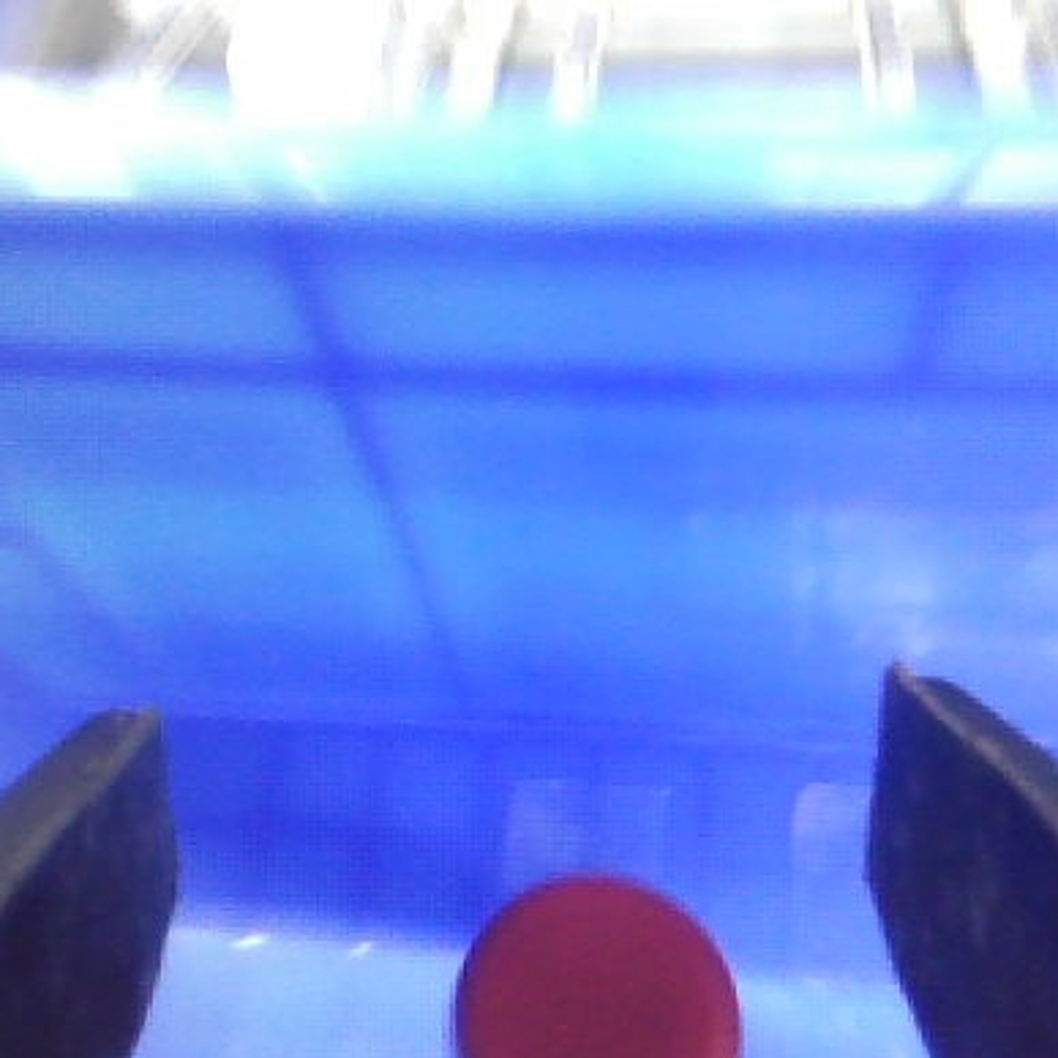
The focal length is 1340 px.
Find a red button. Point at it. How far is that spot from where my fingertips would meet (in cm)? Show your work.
Where the fingertips would meet: at (527, 795), depth ~ 11.7 cm
Red button: at (595, 1004), depth ~ 18.7 cm
Ahead = object depth - fingertip depth = 18.7 - 11.7 = 7.0 cm
Right of the fingertips ~ 1.1 cm
Down from the fingertips ~ 4.8 cm
Straight-line distance = sqrt(ahead**2 + right**2 + down**2) = sqrt(7.0**2 + 1.1**2 + 4.8**2) = 8.6 cm
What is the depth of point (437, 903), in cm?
27.1
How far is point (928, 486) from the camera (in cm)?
19.3
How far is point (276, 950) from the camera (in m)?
0.270
